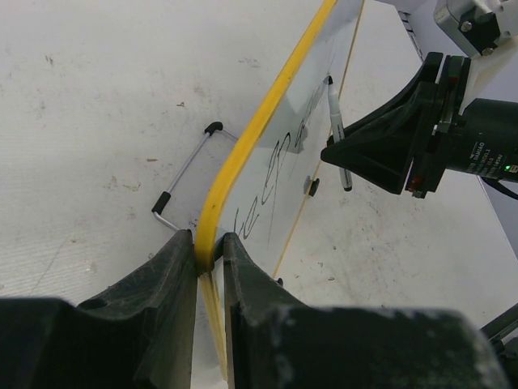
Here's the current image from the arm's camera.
Query: How far should the end effector advance along its axis to be level with the marker? Answer in a sentence.
Result: Looking down the gripper's axis, the fingertips are behind the marker by 166 mm.
Query: how much to nudge the hand left or right for the marker
Answer in a sentence.
Result: The off-center distance of the marker from the gripper centerline is 135 mm to the right.
